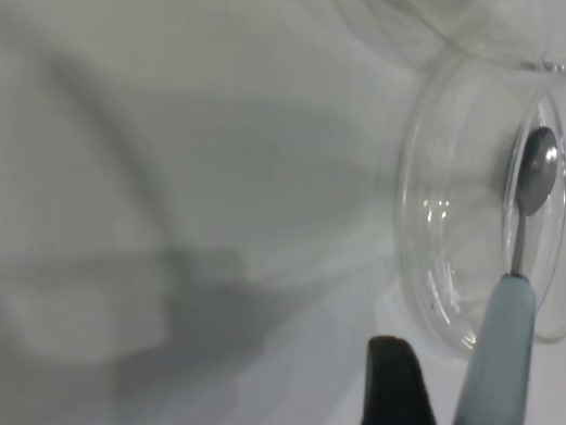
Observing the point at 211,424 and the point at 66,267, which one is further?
the point at 211,424

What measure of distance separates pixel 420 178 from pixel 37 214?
0.370 ft

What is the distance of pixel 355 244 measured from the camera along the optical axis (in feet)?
0.56

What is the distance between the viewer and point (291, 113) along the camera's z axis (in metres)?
0.15

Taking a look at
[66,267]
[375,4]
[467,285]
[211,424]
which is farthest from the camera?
[467,285]

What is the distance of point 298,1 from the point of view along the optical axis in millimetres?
149

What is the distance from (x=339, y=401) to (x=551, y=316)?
130mm

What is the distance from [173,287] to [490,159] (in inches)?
5.06

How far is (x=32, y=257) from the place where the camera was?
109mm

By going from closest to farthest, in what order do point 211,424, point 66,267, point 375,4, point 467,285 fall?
point 66,267 < point 211,424 < point 375,4 < point 467,285

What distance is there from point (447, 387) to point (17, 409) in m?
0.14

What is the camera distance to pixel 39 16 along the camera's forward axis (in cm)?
10.7

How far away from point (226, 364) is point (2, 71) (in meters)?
0.07

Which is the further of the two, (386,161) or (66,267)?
(386,161)

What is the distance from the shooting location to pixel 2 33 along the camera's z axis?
0.339ft

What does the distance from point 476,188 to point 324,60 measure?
0.08 metres

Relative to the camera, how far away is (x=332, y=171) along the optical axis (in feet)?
0.53

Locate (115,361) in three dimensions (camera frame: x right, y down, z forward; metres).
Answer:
(-0.031, 0.027, 0.121)

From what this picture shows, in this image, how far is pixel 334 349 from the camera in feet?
0.55

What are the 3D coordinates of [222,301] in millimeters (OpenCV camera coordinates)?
(-13, 19, 139)

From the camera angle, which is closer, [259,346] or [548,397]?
[259,346]

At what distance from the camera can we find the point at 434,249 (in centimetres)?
19.7

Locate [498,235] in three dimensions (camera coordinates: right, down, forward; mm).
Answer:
(72, 8, 225)
